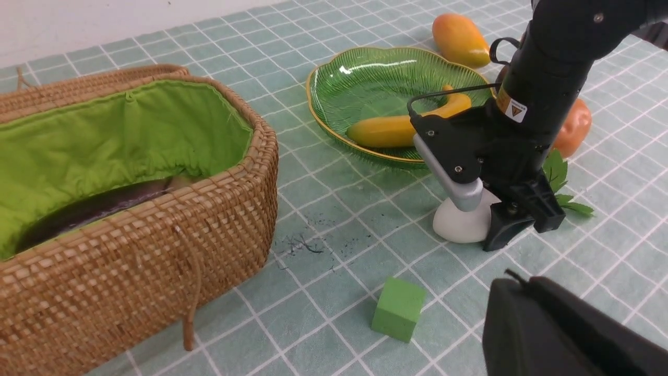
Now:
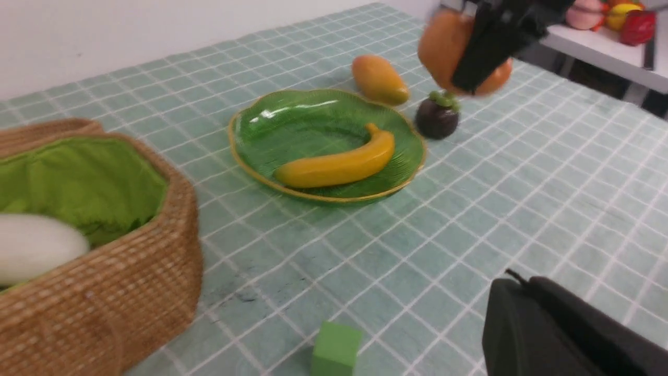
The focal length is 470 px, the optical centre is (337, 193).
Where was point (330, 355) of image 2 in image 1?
[393, 309]
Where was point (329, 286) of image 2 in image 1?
[394, 245]
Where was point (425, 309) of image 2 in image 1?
[490, 276]
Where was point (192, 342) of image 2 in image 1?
[264, 283]
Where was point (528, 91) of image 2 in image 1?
[621, 60]
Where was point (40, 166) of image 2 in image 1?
[136, 106]
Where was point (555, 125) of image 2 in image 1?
[647, 98]
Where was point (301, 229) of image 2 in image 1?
[370, 188]
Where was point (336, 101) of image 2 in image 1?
[414, 61]
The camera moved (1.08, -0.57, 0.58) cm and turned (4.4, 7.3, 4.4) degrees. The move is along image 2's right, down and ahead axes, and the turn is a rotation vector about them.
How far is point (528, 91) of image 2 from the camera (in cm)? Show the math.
Match in image 1: (621, 60)
Lens distortion: small
Without the rotation = (621, 60) rotated by (-4.4, -7.3, -4.4) degrees = (532, 88)
Disparity in x = 532 - 528 = 4 px, too small to triangulate
Depth ~ 87.7 cm
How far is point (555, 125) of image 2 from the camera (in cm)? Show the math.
Match in image 1: (647, 98)
Lens distortion: small
Without the rotation = (647, 98) rotated by (-4.4, -7.3, -4.4) degrees = (558, 121)
Disparity in y = 121 - 125 = -4 px, too small to triangulate
Depth ~ 78.6 cm
